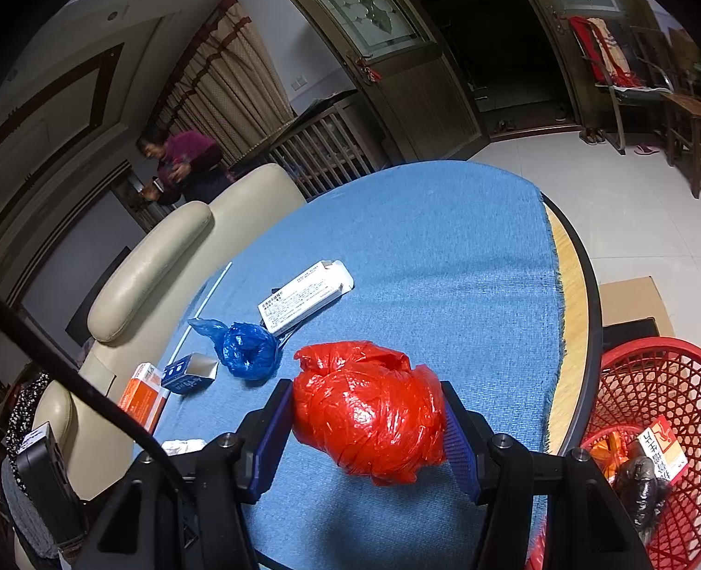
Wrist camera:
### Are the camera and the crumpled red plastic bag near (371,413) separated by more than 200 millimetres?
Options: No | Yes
No

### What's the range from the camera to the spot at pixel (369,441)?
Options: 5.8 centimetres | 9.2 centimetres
9.2 centimetres

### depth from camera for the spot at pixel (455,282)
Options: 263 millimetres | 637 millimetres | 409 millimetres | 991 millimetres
263 millimetres

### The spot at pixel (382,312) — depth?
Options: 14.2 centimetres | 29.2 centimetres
29.2 centimetres

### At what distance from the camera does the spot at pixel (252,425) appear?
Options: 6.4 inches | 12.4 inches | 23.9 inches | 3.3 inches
3.3 inches

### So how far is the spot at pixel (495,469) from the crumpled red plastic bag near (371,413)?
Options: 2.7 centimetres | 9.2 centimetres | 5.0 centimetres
5.0 centimetres

